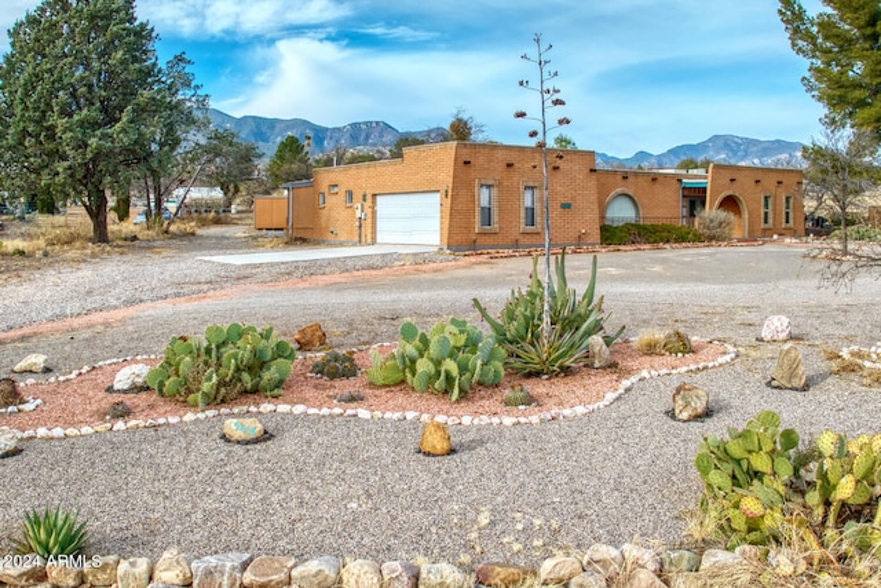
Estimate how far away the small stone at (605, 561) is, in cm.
321.3
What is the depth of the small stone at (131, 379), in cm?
620.7
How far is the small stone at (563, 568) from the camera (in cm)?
314.6
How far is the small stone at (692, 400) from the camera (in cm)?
529.7
